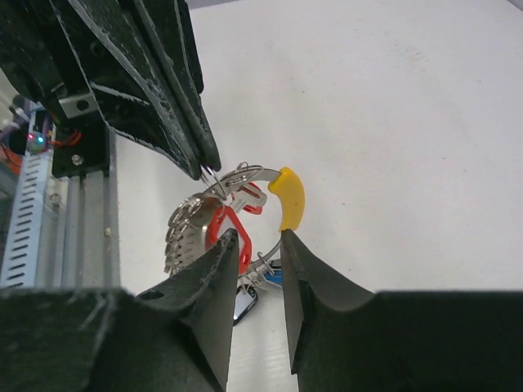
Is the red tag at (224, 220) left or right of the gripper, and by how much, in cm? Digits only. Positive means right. -1.8
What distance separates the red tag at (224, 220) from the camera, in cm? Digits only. 15.8
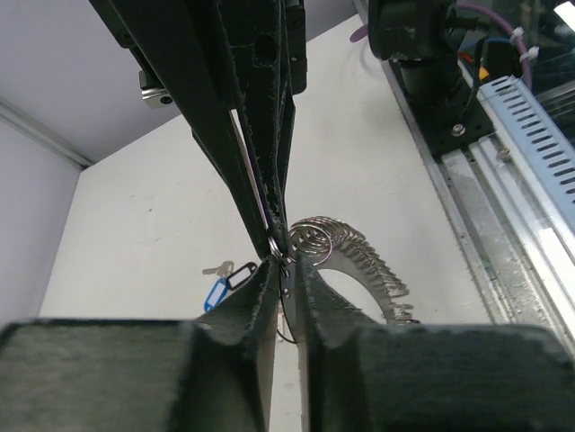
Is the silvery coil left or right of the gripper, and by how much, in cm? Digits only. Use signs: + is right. 1.1
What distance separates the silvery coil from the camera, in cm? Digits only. 17.3
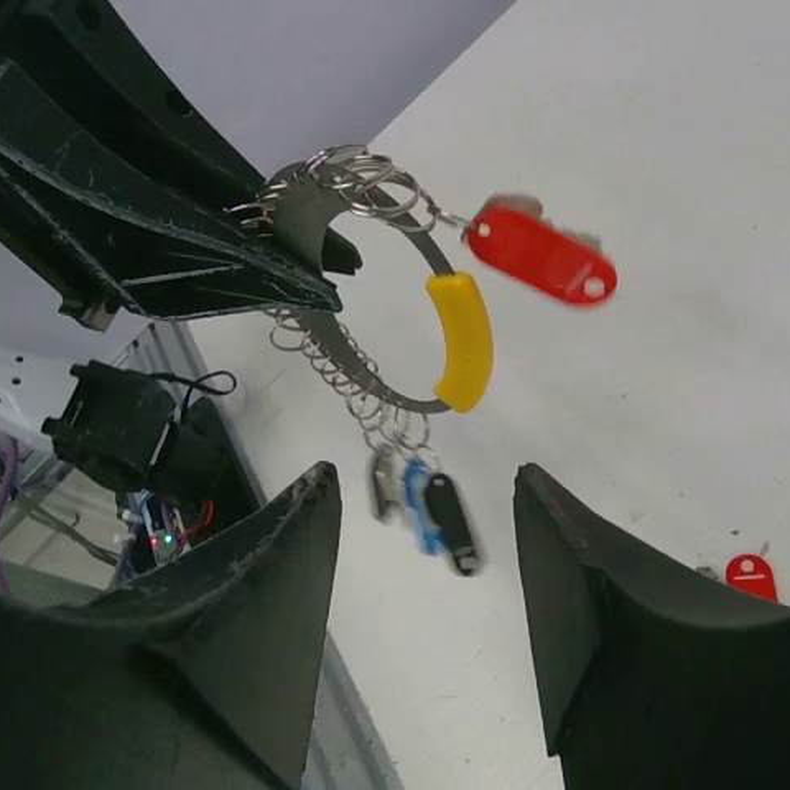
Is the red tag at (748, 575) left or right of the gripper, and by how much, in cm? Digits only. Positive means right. 16.1
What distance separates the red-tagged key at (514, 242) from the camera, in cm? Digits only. 17.7
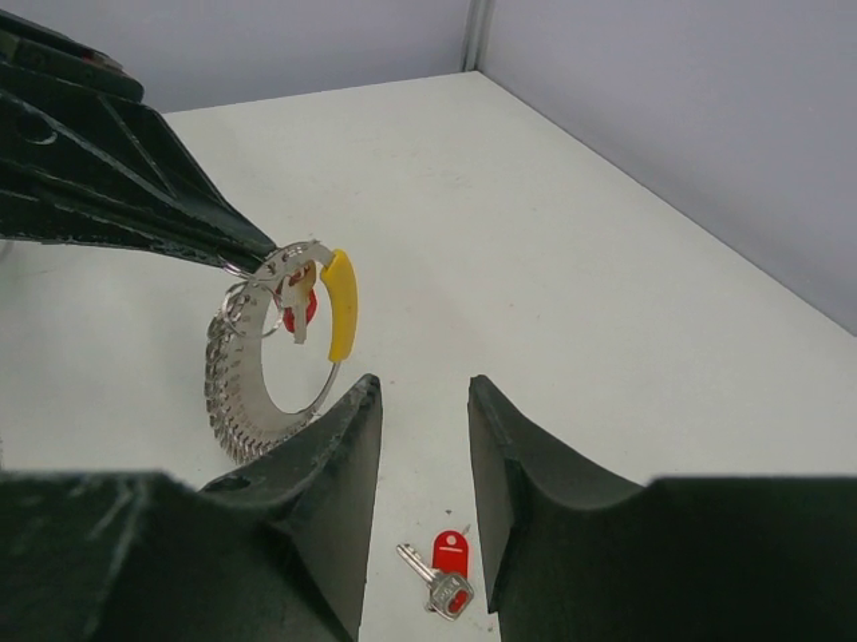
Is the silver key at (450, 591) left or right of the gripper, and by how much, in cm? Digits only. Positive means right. 1.3
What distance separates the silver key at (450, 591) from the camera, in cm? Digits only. 30.9
